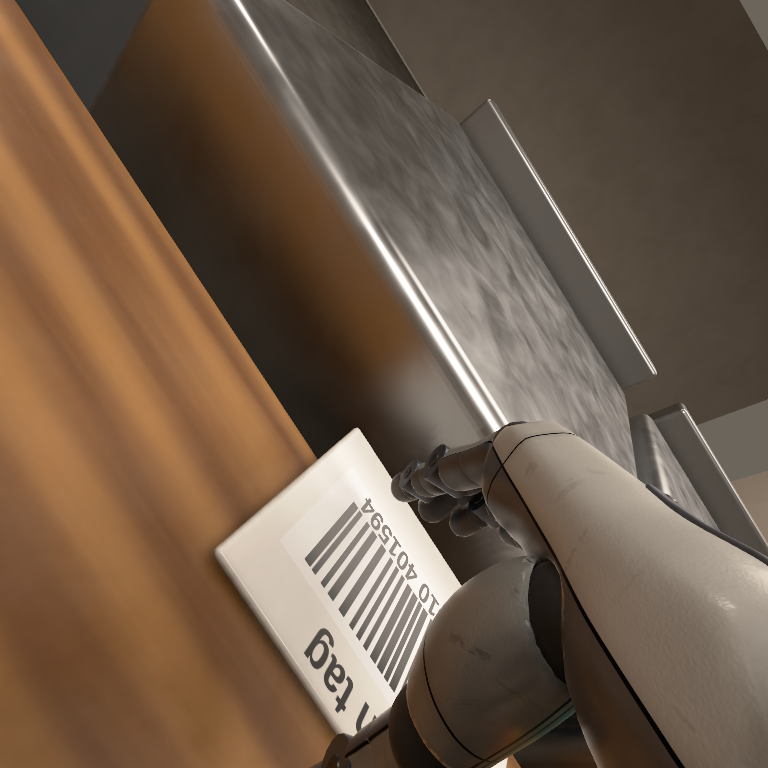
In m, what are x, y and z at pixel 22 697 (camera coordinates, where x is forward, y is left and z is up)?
(0.139, 0.110, -0.096)

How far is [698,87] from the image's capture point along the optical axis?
511.7 centimetres

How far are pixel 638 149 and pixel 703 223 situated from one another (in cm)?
118.3

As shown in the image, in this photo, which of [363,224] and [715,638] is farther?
[363,224]

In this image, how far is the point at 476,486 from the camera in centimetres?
16.1

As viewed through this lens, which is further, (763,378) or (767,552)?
(763,378)

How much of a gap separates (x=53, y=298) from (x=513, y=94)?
22.872 ft

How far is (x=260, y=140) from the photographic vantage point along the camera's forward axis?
0.338m

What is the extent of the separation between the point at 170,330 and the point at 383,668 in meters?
0.211

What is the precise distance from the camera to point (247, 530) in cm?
21.7

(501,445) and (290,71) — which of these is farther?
(290,71)

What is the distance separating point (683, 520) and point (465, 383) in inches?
9.99

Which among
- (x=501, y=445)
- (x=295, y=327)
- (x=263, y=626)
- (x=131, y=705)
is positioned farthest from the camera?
(x=295, y=327)

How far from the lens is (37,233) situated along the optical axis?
21.1cm

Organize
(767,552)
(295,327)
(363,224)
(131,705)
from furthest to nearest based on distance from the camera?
(767,552) > (295,327) > (363,224) > (131,705)

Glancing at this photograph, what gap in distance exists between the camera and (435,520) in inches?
8.52

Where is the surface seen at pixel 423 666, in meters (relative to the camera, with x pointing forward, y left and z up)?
(0.099, -0.009, -0.061)

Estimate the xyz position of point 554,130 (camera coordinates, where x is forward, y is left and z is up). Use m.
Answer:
(5.793, -2.162, 3.215)

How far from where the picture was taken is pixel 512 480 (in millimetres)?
116

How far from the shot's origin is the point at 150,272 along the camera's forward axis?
251 millimetres

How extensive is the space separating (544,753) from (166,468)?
446 mm

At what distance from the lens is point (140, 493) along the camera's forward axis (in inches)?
7.61

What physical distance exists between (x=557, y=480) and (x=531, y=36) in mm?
7168
